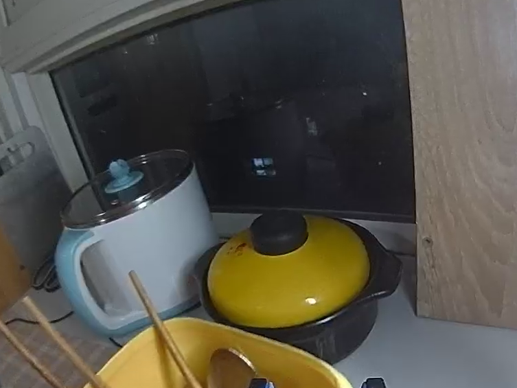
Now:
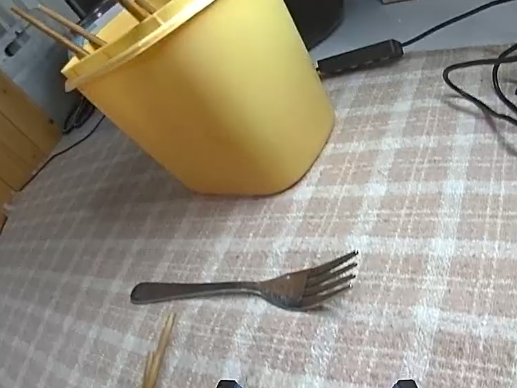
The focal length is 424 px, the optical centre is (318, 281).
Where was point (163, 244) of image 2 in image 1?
out of view
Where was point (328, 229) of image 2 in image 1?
out of view
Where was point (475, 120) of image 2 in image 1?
out of view
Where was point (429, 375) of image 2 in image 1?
out of view
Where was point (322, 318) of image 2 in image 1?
out of view
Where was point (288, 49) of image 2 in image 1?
out of view
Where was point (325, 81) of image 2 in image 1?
out of view
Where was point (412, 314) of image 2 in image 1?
out of view
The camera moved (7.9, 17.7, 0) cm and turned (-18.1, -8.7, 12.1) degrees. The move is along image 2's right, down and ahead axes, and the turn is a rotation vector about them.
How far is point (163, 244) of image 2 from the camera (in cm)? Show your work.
Same point in image 1: out of view, so can't triangulate
Estimated depth ≈ 30.0 cm
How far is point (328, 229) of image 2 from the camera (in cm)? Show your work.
Same point in image 1: out of view, so can't triangulate
Estimated depth ≈ 23.6 cm
